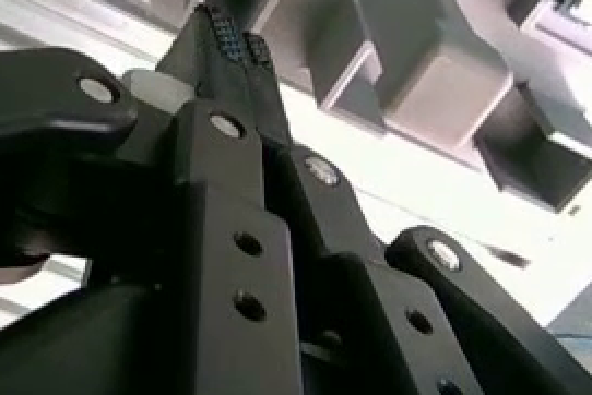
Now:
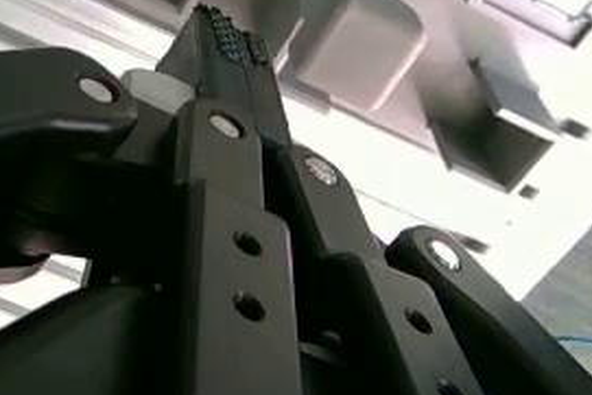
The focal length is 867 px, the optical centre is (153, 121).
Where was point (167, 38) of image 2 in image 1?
hidden
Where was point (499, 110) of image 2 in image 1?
[552, 133]
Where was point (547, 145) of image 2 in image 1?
out of view
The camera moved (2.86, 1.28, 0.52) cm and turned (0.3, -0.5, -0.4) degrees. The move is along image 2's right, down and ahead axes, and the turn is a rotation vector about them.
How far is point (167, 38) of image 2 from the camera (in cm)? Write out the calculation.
Match in image 1: hidden, so can't triangulate
Estimated depth ≈ 39.9 cm
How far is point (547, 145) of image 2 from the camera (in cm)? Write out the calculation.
Match in image 1: out of view, so can't triangulate
Estimated depth ≈ 36.4 cm
